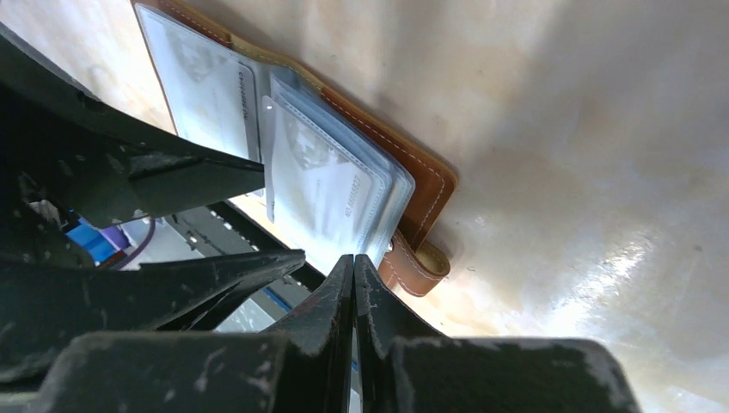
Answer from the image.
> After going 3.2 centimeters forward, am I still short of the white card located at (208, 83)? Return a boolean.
True
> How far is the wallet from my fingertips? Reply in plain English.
The wallet is 2.3 centimeters away.
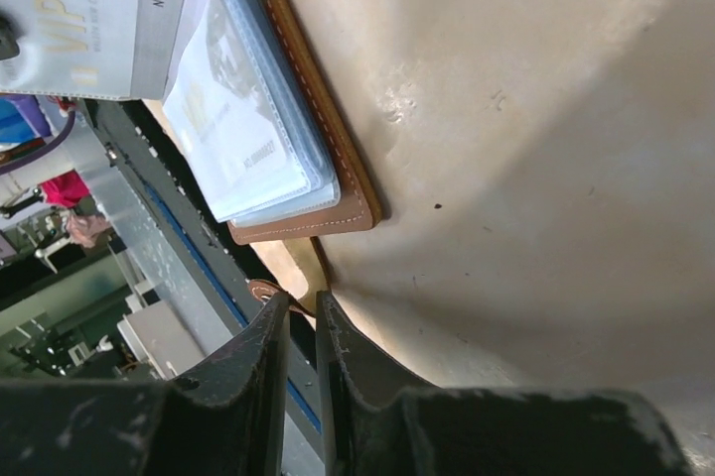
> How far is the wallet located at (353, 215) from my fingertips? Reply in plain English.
The wallet located at (353, 215) is 4.9 centimeters away.
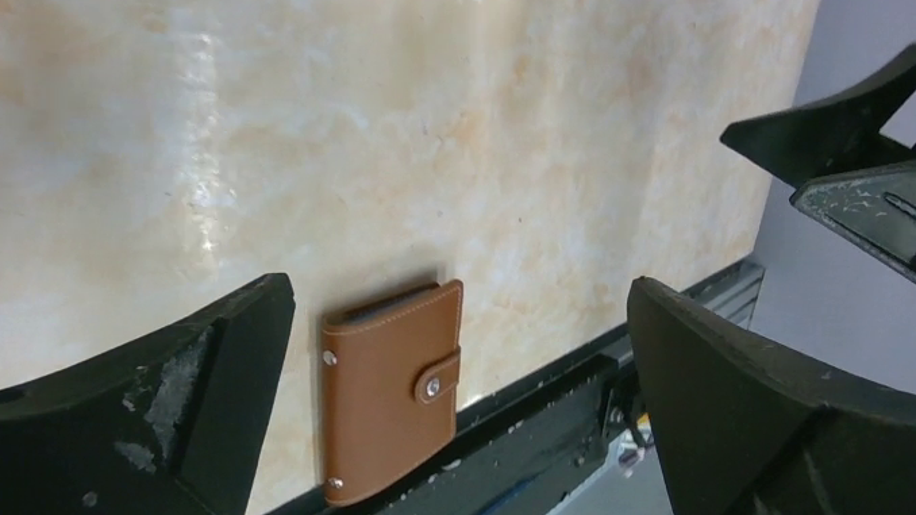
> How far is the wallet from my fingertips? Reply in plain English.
The wallet is 14.2 centimeters away.
